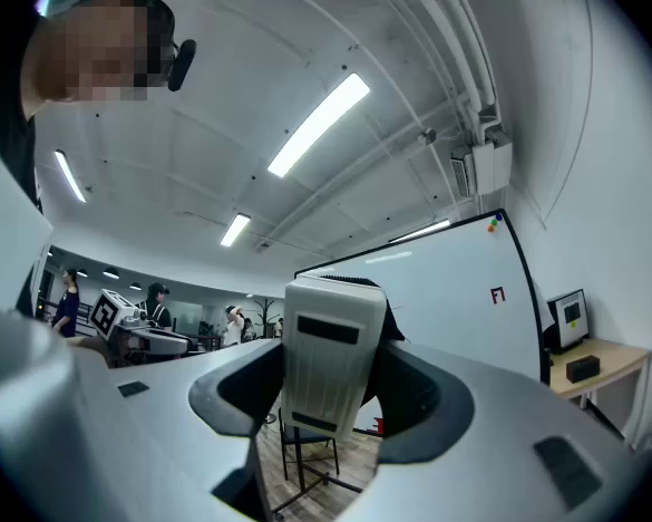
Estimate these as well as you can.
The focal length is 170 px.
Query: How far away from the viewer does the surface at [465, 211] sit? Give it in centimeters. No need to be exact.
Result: Maybe 271 centimeters.
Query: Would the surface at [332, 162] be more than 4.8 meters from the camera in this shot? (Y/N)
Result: N
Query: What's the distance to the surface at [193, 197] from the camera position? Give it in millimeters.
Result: Roughly 2959 millimeters from the viewpoint.
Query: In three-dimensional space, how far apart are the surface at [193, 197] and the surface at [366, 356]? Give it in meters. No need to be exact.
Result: Roughly 4.32 meters in a straight line.
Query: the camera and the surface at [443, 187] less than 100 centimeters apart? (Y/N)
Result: N
